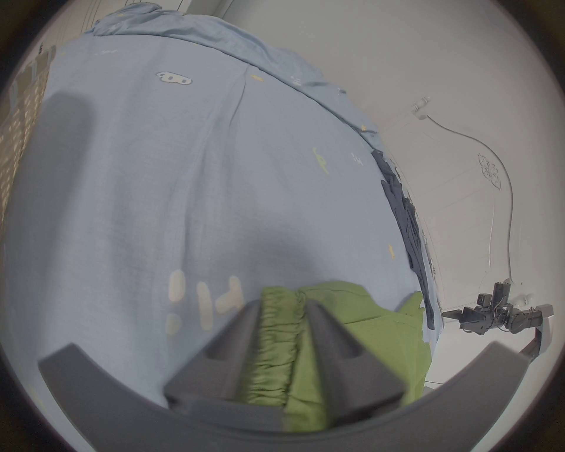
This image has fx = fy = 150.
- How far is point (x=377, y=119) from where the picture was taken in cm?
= 103.0
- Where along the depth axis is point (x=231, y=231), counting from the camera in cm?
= 10.0
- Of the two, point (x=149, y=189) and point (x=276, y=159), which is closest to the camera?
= point (x=149, y=189)
